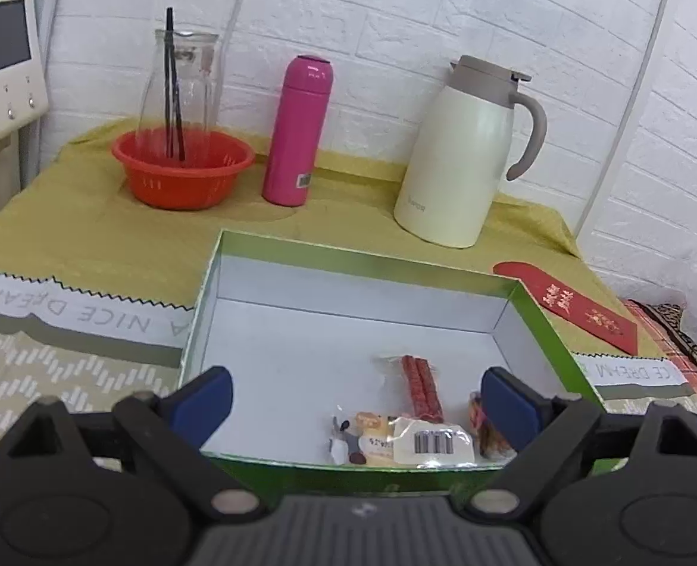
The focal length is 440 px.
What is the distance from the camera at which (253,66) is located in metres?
0.571

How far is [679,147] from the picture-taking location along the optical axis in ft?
2.249

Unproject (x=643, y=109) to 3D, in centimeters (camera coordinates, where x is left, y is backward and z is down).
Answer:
(-54.2, -63.9, -31.6)

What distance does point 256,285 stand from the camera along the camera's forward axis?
0.382m

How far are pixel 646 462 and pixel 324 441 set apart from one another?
0.820ft

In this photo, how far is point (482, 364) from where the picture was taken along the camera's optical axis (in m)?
0.401

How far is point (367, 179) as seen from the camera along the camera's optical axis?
0.673 metres

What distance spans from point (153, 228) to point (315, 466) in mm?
365

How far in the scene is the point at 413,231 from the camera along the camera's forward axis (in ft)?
2.041

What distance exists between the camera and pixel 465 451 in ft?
0.881

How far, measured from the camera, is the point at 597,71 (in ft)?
1.986

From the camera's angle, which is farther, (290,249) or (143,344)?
(290,249)

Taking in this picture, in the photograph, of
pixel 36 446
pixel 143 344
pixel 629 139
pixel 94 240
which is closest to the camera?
pixel 36 446

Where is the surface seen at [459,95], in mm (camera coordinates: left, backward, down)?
(-145, -532, -246)

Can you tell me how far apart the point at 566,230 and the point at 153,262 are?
0.699 meters

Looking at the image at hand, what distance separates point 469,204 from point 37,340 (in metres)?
0.535

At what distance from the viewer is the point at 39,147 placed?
0.581 metres

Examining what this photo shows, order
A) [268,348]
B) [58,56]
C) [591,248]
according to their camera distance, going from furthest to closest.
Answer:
1. [591,248]
2. [58,56]
3. [268,348]

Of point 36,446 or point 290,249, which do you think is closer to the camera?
point 36,446

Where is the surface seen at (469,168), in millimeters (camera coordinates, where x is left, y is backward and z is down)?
(-160, -560, -152)

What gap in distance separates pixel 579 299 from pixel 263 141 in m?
0.518

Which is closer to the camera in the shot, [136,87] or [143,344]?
[143,344]

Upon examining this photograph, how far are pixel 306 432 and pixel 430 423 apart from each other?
0.277 feet
